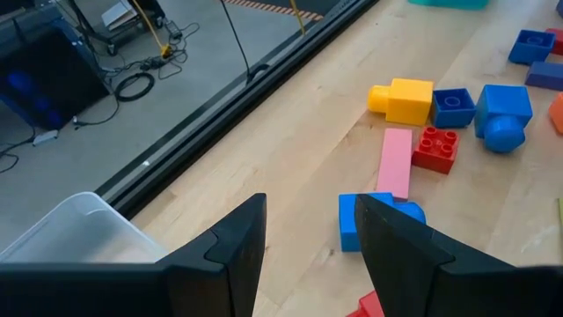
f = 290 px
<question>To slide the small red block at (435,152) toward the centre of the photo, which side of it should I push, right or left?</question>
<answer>right</answer>
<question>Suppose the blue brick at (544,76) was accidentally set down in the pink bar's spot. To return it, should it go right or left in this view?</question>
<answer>right</answer>
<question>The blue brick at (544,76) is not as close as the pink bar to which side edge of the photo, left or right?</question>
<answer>left</answer>
